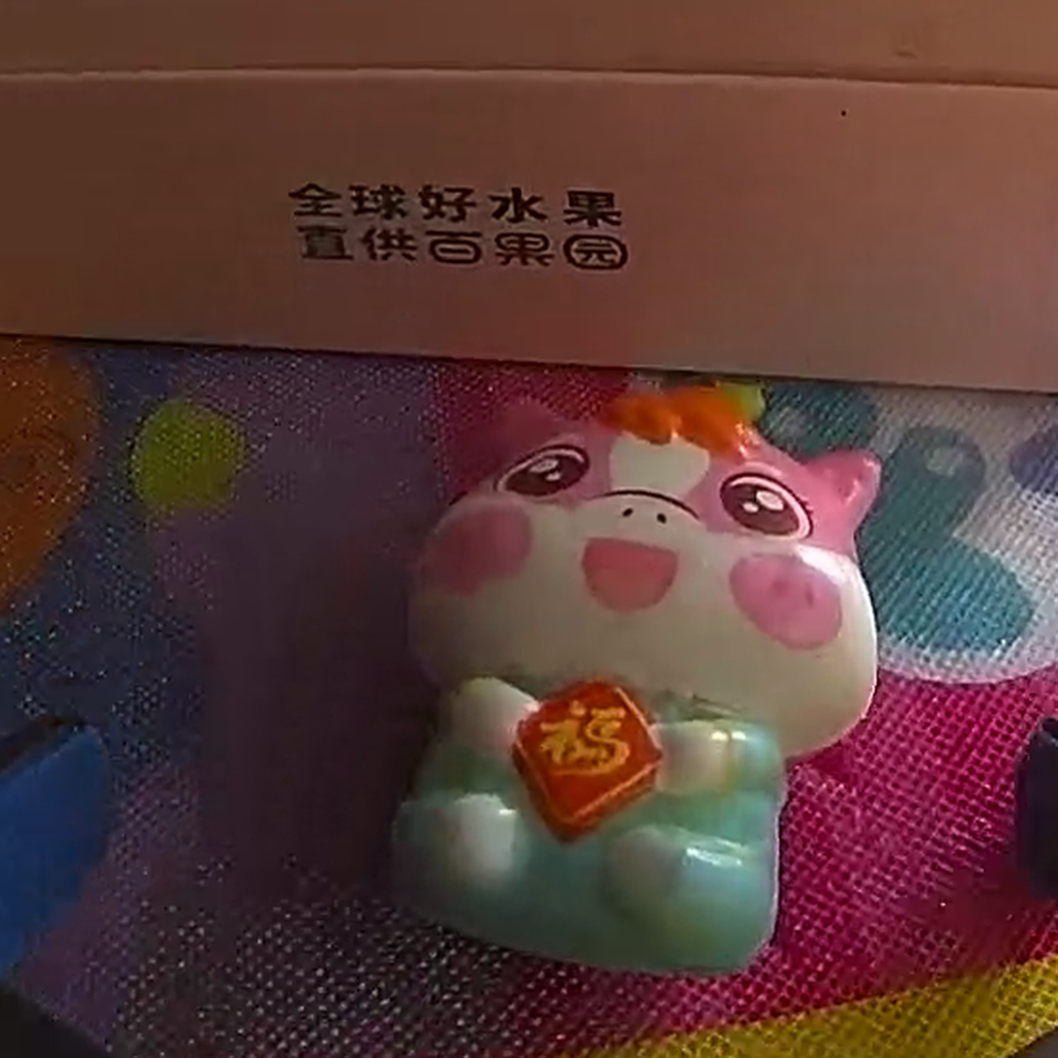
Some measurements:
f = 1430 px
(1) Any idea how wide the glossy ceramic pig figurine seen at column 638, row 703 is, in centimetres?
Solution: 4.5
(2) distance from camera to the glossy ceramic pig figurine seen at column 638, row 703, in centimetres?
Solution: 12.9
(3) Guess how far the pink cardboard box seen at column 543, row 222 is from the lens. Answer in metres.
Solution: 0.199
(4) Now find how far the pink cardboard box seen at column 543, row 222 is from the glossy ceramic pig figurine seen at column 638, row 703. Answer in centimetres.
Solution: 8.8
